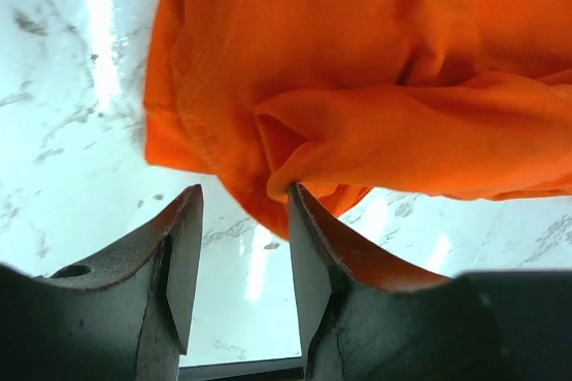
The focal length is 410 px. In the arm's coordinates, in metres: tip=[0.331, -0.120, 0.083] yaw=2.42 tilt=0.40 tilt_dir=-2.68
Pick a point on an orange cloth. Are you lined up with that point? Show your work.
Orange cloth: at (348, 44)
Where the gripper would land: (230, 142)
Offset right in the picture ~ 0.050 m
Offset up in the picture ~ 0.044 m
Picture right, in the arm's axes = (cos(yaw), sin(yaw)) = (cos(2.42), sin(2.42)) = (-0.751, 0.661)
Picture up, in the arm's axes = (-sin(yaw), cos(yaw)) = (-0.661, -0.751)
Move = offset right * picture right + offset up * picture up = 0.050 * (-0.751, 0.661) + 0.044 * (-0.661, -0.751) = (-0.067, 0.000) m
New position = tip + move = (0.331, -0.120) + (-0.067, 0.000) = (0.264, -0.120) m
Length of the move = sqrt((-0.067)**2 + 0.000**2) = 0.067 m
Lined up (within 0.02 m)? 0.067 >= 0.02, so no
